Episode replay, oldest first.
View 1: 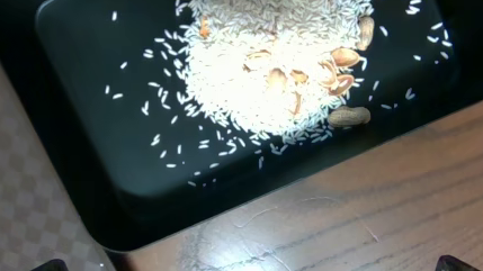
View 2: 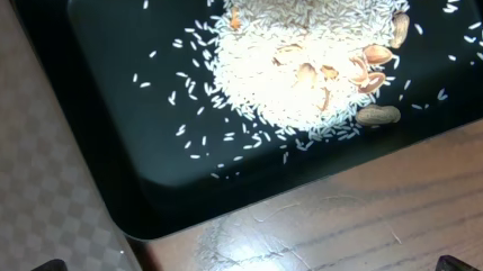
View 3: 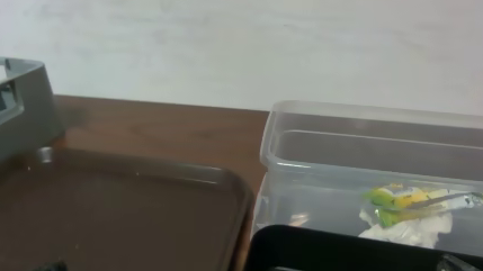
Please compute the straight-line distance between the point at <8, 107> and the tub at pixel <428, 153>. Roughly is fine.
0.49m

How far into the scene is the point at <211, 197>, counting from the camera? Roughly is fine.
0.40m

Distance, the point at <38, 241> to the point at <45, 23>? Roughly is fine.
0.42m

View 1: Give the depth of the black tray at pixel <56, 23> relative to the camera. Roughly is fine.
0.26m

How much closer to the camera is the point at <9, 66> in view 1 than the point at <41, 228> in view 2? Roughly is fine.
0.06m

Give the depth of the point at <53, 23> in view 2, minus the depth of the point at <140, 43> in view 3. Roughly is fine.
-0.36m

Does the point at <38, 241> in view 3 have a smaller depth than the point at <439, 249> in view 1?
no

